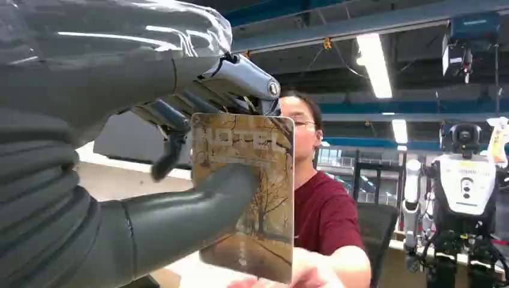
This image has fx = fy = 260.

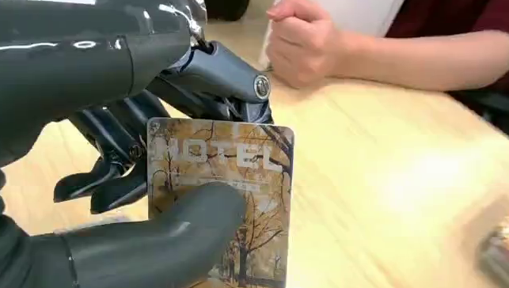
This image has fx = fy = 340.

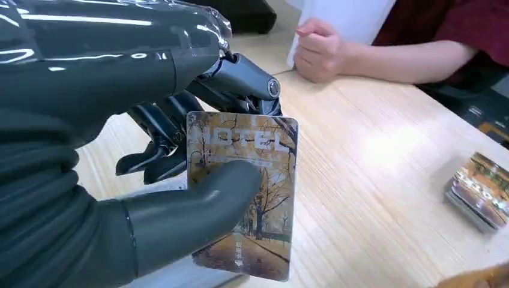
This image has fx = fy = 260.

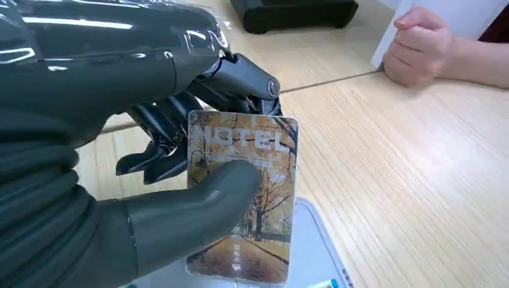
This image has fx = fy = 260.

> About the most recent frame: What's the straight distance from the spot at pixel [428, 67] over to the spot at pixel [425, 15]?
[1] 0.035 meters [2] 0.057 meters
[2]
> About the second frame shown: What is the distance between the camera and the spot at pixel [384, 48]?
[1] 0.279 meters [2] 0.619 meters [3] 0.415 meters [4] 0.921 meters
[3]
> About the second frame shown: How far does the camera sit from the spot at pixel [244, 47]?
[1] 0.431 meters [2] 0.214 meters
[1]
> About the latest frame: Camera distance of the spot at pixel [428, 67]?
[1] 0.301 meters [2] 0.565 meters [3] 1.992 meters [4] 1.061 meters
[1]
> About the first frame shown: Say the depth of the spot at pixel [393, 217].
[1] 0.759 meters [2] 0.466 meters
[1]
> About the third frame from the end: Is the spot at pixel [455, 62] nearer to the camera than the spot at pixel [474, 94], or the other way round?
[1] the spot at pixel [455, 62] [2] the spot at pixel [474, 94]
[1]
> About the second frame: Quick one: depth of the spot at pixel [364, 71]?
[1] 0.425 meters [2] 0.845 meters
[1]
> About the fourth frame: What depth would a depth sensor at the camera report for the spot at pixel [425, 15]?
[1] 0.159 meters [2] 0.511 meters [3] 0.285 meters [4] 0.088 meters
[3]
